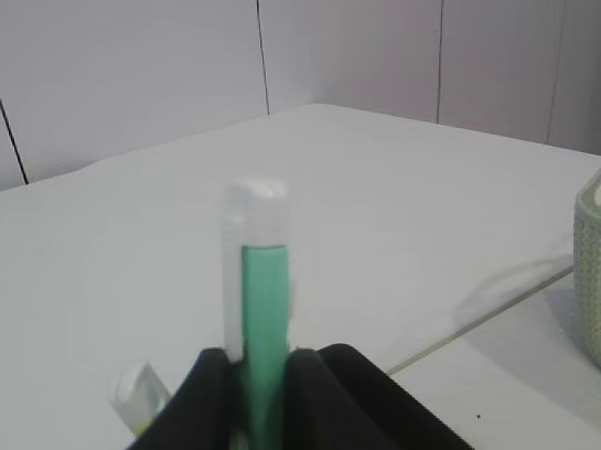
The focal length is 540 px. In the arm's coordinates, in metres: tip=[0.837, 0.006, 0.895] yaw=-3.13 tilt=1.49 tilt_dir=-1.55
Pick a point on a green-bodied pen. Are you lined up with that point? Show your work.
Green-bodied pen: pixel (256, 278)
Spot straight below the gripper: (259, 389)
Gap right in the image ≈ 0.002 m
Gap up in the image ≈ -0.001 m
Image right, in the arm's axes = (cos(yaw), sin(yaw)) = (cos(-3.13), sin(-3.13)) = (-1.000, -0.012)
Image up, in the arm's axes = (-sin(yaw), cos(yaw)) = (0.012, -1.000)
Move = gap right × image right + gap up × image up = 0.002 × (-1.000, -0.012) + (-0.001) × (0.012, -1.000) = (-0.002, 0.001) m
Target = tip + move = (0.837, 0.006) + (-0.002, 0.001) = (0.835, 0.007) m
Length of the move = √((-0.002)² + 0.001²) = 0.002 m
Lined up (within 0.02 m)? 0.002 < 0.02, so yes
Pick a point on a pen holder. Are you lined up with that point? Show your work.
Pen holder: pixel (582, 226)
Spot straight below the gripper: (259, 389)
Gap right in the image ≈ 0.158 m
Gap up in the image ≈ 0.152 m
Image right, in the arm's axes = (cos(yaw), sin(yaw)) = (cos(-3.13), sin(-3.13)) = (-1.000, -0.012)
Image up, in the arm's axes = (-sin(yaw), cos(yaw)) = (0.012, -1.000)
Move = gap right × image right + gap up × image up = 0.158 × (-1.000, -0.012) + 0.152 × (0.012, -1.000) = (-0.156, -0.154) m
Target = tip + move = (0.837, 0.006) + (-0.156, -0.154) = (0.681, -0.148) m
Length of the move = √((-0.156)² + (-0.154)²) = 0.219 m
Lined up (within 0.02 m)? 0.219 ≥ 0.02, so no
